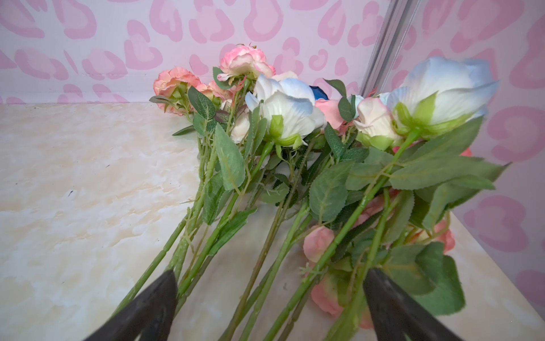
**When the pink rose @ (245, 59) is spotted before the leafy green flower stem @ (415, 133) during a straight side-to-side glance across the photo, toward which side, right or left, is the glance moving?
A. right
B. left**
A

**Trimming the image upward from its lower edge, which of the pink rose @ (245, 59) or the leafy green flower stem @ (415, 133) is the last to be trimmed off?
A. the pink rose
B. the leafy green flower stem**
A

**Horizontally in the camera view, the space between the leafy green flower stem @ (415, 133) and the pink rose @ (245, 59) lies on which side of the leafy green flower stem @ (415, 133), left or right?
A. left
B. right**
A

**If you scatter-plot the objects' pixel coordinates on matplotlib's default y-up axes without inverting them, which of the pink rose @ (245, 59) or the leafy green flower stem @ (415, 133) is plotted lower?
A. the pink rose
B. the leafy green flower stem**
A

